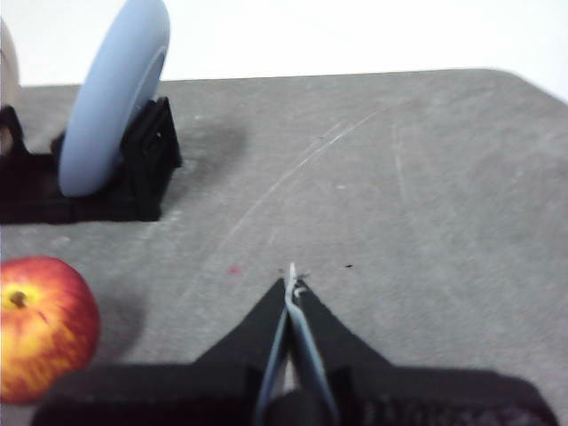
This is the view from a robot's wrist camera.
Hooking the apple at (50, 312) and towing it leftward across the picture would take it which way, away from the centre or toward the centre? away from the centre
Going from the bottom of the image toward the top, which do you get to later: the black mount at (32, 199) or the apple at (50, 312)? the black mount
